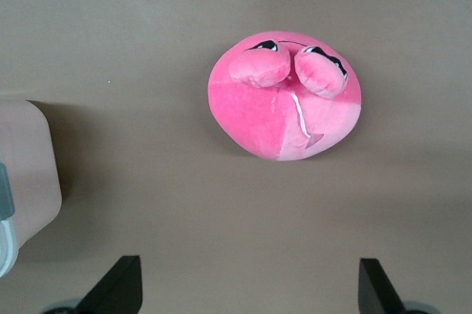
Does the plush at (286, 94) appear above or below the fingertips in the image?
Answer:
Above
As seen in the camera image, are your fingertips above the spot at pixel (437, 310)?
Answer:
Yes
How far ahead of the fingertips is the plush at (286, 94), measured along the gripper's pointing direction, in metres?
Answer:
0.227 m
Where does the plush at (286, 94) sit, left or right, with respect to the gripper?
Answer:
Right
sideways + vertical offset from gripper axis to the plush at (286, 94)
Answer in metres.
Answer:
Right by 0.021 m, up by 0.074 m
